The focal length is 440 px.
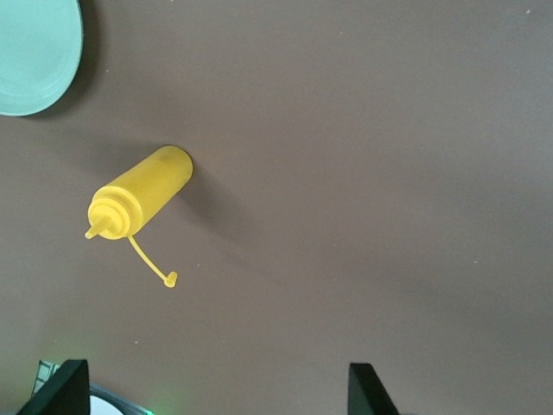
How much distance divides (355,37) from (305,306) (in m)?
0.310

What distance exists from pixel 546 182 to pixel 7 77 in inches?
22.56

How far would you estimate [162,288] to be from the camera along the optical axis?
22.30 inches

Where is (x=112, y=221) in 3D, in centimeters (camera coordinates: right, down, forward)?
(-13.4, 1.1, 35.4)

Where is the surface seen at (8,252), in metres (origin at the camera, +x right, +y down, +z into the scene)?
(-0.367, 0.061, 0.582)

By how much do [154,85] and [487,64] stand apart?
320mm

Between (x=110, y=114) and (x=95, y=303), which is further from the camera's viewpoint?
(x=95, y=303)

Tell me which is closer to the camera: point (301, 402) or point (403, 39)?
point (403, 39)

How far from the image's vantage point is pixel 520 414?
0.557 m

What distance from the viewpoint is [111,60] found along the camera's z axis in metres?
0.454

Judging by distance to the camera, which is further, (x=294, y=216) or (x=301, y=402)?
(x=301, y=402)

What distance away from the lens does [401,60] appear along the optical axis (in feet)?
1.356

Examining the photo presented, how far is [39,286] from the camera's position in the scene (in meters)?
0.599

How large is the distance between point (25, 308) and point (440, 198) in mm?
578

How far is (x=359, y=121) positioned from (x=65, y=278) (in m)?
0.435

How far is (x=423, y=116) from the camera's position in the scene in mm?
430

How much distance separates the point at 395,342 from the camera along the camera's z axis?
1.780 ft

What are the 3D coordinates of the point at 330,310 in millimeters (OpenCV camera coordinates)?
(65, 124, 538)

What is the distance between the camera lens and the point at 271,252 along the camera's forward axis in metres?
0.518

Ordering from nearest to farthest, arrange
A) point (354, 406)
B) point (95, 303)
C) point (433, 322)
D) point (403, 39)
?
point (354, 406) → point (403, 39) → point (433, 322) → point (95, 303)

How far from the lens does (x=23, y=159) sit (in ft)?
1.704

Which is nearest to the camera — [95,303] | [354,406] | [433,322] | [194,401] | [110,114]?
[354,406]

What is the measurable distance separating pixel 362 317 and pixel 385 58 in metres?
0.294
